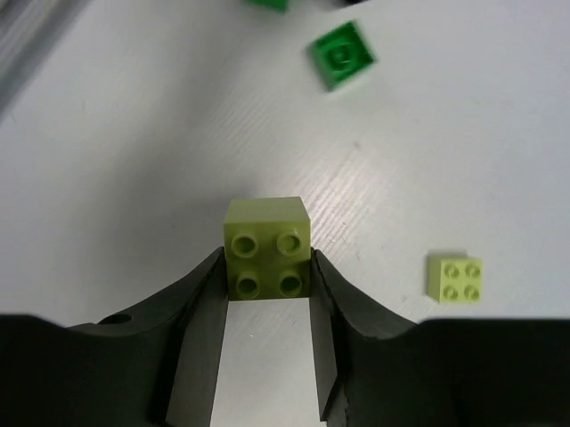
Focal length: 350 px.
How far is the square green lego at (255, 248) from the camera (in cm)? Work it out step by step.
Real span ~ 3.1 cm
Endpoints: (224, 250), (310, 246)
Apparent span = sqrt((310 - 224)**2 + (250 - 246)**2) = 86 px
Distance from the camera = focal length * real span / apparent span = 350 * 3.1 / 86 = 12.6 cm
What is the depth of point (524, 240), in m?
0.270
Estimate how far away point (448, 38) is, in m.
0.254
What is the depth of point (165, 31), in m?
0.240
